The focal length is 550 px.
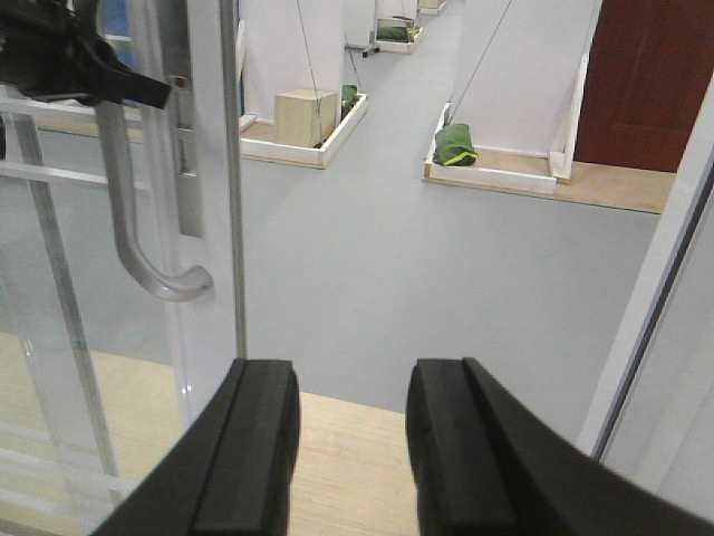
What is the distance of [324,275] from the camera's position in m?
1.961

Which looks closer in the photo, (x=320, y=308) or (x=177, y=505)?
(x=177, y=505)

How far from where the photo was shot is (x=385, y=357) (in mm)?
1605

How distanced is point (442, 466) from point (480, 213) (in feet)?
7.912

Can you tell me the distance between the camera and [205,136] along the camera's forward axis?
1.466 ft

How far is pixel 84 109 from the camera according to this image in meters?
0.478

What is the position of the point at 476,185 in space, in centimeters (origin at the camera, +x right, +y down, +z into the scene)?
(59.2, -30.9, 267.0)

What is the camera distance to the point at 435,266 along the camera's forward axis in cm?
203.9

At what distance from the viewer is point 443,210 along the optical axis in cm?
244.1

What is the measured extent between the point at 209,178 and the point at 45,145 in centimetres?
16.6

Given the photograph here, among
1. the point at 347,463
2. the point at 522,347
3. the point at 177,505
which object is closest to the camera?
the point at 177,505

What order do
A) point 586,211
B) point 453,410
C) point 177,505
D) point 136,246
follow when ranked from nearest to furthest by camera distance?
1. point 177,505
2. point 453,410
3. point 136,246
4. point 586,211

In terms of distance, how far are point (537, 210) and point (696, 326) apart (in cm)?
208.2

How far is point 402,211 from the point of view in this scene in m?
2.414

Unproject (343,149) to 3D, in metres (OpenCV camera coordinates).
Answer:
(-0.062, -0.554, 3.031)

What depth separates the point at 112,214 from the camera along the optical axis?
47.5 centimetres

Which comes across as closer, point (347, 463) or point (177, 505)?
point (177, 505)

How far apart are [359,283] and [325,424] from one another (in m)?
0.664

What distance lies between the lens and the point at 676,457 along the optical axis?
0.559m

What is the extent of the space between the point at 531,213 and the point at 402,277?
819 millimetres

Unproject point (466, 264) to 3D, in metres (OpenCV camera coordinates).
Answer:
(0.420, 0.054, 2.063)

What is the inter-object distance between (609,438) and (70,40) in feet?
2.031
